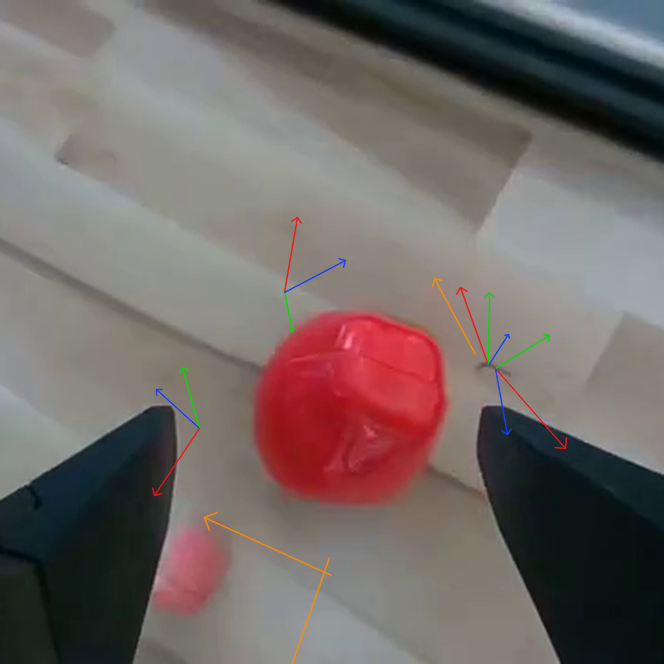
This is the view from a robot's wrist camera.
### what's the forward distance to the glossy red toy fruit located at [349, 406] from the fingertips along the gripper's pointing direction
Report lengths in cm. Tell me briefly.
4.7 cm ahead.

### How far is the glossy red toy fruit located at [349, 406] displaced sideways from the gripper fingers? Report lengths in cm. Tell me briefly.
0.6 cm right, roughly.

